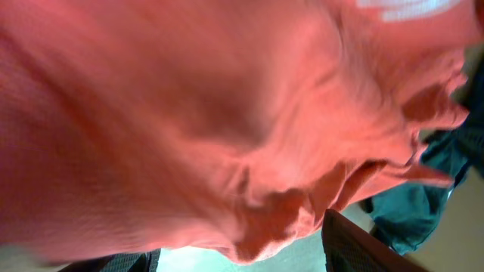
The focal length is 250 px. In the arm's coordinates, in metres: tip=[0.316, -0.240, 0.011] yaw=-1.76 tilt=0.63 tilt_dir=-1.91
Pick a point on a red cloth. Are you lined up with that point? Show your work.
Red cloth: at (226, 113)
Going straight down, the gripper lands at: (208, 186)
Error right in the picture ≈ 0.012 m
Error up in the picture ≈ 0.034 m
Picture right, in the arm's axes = (cos(yaw), sin(yaw)) = (cos(-1.76), sin(-1.76)) = (-0.188, -0.982)
Picture up, in the arm's axes = (-sin(yaw), cos(yaw)) = (0.982, -0.188)
Move = error right × picture right + error up × picture up = 0.012 × (-0.188, -0.982) + 0.034 × (0.982, -0.188) = (0.031, -0.018) m
Target = tip + move = (0.316, -0.240) + (0.031, -0.018) = (0.347, -0.258) m
Distance to move = √(0.031² + (-0.018)²) = 0.036 m
Lined up (within 0.02 m)? 0.036 ≥ 0.02, so no
